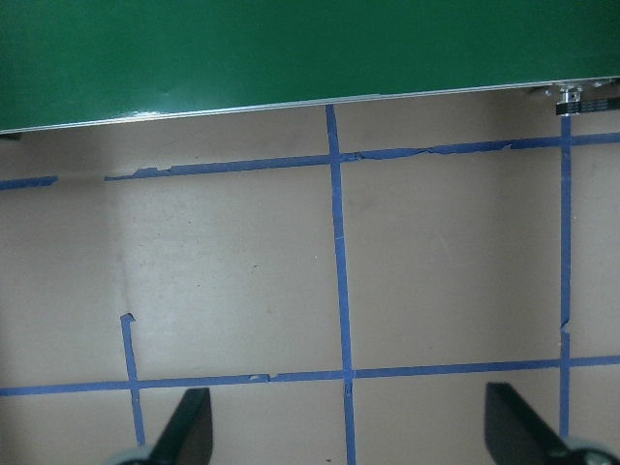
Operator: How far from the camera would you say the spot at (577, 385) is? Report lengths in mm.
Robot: 496
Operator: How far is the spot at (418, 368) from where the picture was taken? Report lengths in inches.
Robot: 20
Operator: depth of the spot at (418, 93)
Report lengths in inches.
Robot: 15
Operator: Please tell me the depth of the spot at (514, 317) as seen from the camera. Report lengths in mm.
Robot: 489
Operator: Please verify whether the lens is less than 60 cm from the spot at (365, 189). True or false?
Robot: True
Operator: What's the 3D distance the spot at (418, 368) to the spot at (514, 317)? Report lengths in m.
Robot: 0.12
